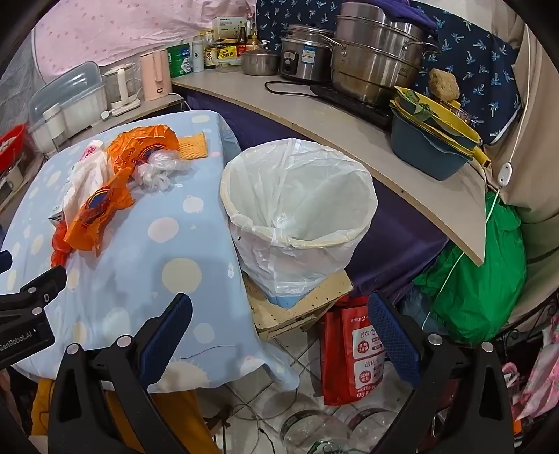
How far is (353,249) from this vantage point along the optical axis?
12.06 inches

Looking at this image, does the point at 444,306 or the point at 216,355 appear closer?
the point at 216,355

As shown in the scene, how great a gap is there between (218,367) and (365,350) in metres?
0.639

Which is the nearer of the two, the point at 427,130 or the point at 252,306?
the point at 427,130

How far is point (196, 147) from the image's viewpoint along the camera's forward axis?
38.8 centimetres

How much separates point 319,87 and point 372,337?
0.859m

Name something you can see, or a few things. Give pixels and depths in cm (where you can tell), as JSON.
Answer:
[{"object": "green bag", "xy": [482, 279]}, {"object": "curved counter", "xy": [314, 115], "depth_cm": 48.9}, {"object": "red shopping bag", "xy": [353, 353], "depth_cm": 64.0}]

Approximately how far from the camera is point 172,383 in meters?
0.170

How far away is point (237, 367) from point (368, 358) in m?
0.639

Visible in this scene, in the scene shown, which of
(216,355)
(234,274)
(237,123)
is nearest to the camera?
(216,355)

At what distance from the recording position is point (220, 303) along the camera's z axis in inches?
9.40

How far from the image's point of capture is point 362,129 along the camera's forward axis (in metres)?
0.480

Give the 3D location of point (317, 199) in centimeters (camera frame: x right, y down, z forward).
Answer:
(7.8, -7.5, 45.6)

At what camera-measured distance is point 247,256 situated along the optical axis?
309 mm

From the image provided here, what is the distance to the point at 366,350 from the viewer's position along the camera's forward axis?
2.124ft

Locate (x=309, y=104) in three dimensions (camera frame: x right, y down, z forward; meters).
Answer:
(0.084, -0.380, 0.546)

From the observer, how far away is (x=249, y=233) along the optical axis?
27.3 cm

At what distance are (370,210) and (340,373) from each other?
0.643 meters
